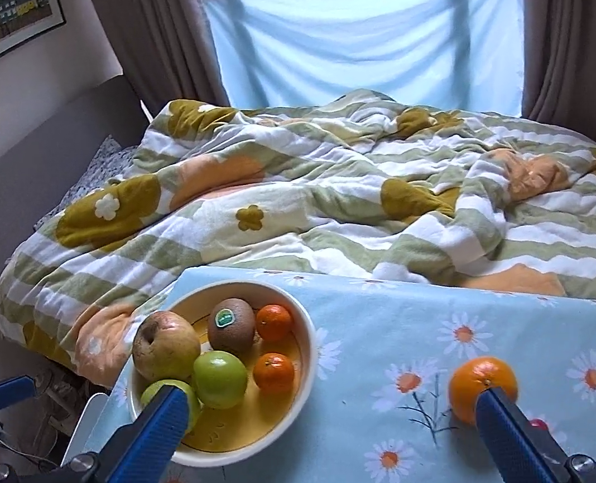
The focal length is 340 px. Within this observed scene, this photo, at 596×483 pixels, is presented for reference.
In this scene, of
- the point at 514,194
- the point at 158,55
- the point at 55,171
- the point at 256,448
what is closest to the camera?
the point at 256,448

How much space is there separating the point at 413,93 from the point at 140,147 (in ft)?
3.521

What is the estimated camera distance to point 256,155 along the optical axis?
2.923 ft

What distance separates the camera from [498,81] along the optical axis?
1.138 metres

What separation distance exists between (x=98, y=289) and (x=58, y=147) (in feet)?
2.478

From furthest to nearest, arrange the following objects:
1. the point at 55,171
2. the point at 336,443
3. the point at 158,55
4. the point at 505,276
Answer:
the point at 158,55, the point at 55,171, the point at 505,276, the point at 336,443

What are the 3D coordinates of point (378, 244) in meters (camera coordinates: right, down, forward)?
(0.157, 0.004, 0.665)

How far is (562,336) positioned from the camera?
0.841ft

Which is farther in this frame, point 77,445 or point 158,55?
point 158,55

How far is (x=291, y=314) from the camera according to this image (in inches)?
12.75

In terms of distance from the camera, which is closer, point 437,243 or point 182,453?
point 182,453

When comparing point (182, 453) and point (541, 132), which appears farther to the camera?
point (541, 132)

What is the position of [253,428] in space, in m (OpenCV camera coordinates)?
(-0.041, 0.159, 0.263)

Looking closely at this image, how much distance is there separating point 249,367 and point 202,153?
79.1cm

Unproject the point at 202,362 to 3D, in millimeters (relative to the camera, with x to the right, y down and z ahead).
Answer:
(-82, 100, 270)

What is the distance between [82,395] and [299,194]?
102.6 cm

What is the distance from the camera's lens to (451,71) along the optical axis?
1.187m

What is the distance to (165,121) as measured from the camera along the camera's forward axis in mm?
1054

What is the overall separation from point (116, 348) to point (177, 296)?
345mm

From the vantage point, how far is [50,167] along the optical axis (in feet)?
3.428

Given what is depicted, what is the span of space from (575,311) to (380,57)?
1.289 metres

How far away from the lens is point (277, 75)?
1.431 m

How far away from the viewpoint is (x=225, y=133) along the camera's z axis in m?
0.935
